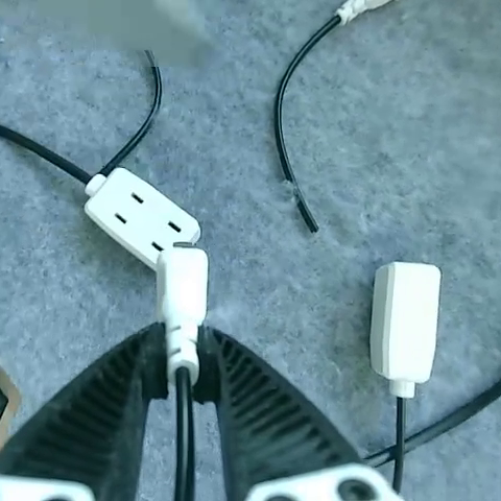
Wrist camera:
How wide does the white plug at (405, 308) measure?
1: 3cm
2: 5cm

1

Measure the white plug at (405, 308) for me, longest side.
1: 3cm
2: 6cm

2

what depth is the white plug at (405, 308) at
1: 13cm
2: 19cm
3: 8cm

2

